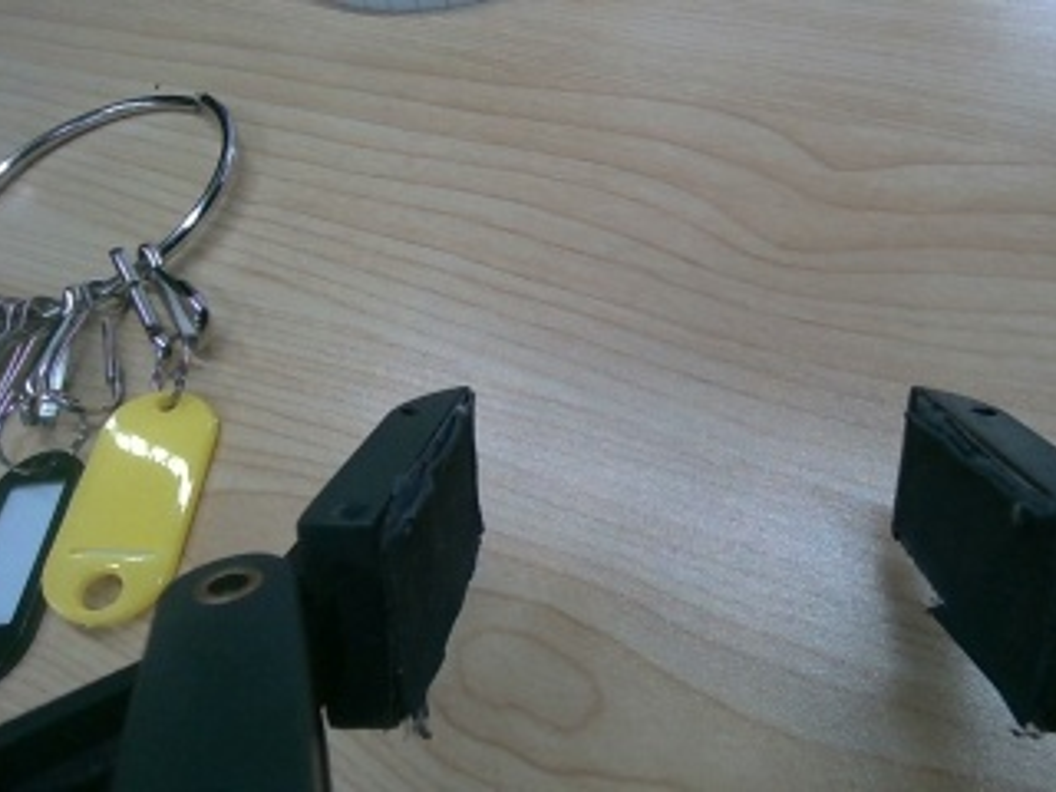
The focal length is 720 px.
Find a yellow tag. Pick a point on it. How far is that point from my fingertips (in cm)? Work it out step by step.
Where the fingertips would meet: pixel (682, 437), depth: about 11.2 cm
Yellow tag: pixel (120, 546), depth: about 13.3 cm
Forward = object depth - fingertip depth = 13.3 - 11.2 = 2.1 cm
Right of the fingertips: about -10.3 cm
Down from the fingertips: about 2.2 cm
Straight-line distance = sqrt(forward^2 + right^2 + down^2) = sqrt(2.1^2 + (-10.3)^2 + 2.2^2) = 10.7 cm
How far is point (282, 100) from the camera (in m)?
0.209
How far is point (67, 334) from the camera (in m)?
0.165
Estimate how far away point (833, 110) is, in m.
0.166
